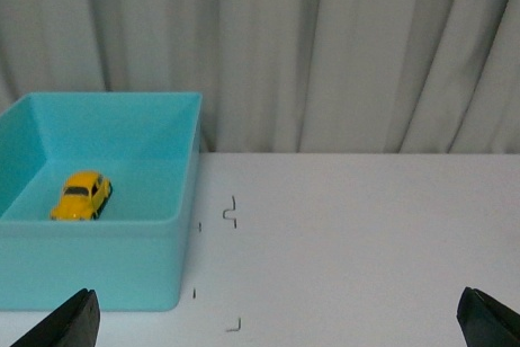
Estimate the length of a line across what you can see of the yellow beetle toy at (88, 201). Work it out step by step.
Actual size ≈ 5.0 cm
Edges: (63, 189), (102, 209)
Apparent size = √((102 − 63)² + (209 − 189)²) = 44 px
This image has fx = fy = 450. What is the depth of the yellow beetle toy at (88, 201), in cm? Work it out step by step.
Depth = focal length × actual size / apparent size = 450 × 5.0 / 44 = 51.1 cm
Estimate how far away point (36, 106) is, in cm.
60.3
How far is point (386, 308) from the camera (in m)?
0.445
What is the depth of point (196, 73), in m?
0.597
